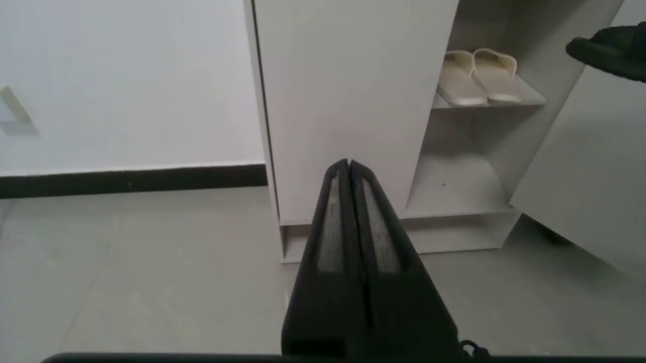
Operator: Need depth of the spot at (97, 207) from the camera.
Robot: That's 0.803 m.
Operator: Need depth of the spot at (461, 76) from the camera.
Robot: That's 0.580 m.
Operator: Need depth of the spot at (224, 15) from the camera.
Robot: That's 0.592 m.
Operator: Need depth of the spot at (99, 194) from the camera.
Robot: That's 0.827 m.
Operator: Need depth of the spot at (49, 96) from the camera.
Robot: That's 0.663 m.
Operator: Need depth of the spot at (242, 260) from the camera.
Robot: That's 0.702 m.
